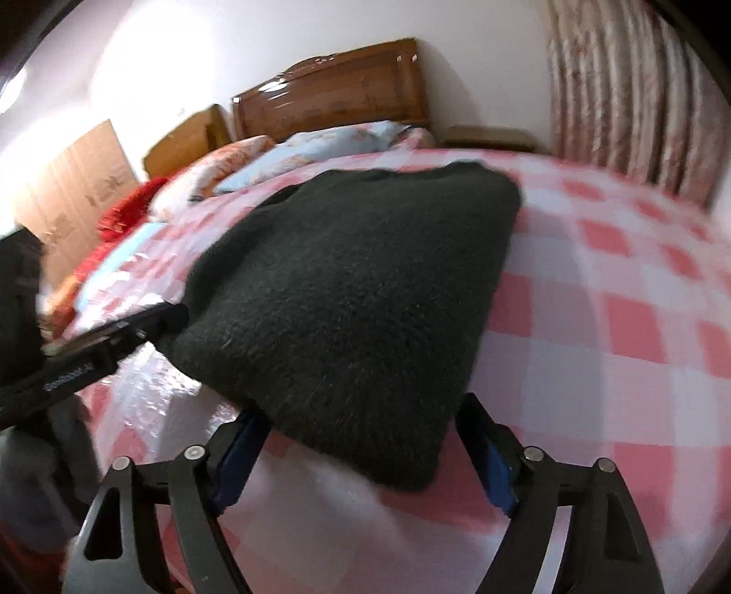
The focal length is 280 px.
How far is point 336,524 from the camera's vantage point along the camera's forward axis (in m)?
0.10

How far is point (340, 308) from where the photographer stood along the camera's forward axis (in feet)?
0.35

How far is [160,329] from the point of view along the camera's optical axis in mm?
149

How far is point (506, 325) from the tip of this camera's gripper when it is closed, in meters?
0.09

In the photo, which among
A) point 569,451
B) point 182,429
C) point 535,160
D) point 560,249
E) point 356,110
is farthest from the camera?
point 356,110

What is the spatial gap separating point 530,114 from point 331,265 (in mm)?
1617

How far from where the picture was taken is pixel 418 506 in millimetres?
100

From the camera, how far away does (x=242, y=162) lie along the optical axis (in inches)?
41.98

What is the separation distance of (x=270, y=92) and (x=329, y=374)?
6.735 ft

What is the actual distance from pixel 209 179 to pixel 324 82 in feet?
3.09

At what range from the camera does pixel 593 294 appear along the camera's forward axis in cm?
15.0

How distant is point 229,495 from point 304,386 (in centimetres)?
4.6

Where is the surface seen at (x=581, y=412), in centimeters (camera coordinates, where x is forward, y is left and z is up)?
(10.6, -11.2, -5.0)

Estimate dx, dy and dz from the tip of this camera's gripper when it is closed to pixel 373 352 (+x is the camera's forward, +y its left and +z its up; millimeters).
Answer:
(-32, -2, 24)

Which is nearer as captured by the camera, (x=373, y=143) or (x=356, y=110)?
(x=373, y=143)

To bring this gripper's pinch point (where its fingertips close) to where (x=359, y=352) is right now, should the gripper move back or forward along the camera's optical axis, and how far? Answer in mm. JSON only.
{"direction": "back", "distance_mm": 32}

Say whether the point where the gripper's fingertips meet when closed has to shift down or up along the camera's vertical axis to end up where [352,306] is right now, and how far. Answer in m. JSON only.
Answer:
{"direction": "up", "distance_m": 0.040}

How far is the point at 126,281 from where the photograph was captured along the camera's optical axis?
0.39 metres

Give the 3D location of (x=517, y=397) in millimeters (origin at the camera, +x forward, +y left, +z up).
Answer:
(121, -77, -40)

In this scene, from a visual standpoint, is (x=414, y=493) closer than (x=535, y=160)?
Yes

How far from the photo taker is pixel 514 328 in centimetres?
14.8

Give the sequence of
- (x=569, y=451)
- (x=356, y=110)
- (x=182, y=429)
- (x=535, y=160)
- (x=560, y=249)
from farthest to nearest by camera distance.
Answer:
1. (x=356, y=110)
2. (x=535, y=160)
3. (x=560, y=249)
4. (x=182, y=429)
5. (x=569, y=451)

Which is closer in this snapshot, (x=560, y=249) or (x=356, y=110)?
(x=560, y=249)

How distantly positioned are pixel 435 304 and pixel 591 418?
0.11 meters

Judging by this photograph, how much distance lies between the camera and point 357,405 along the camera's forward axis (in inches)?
3.48

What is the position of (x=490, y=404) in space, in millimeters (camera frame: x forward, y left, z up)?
(122, -61, -43)

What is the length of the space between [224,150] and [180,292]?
1213mm
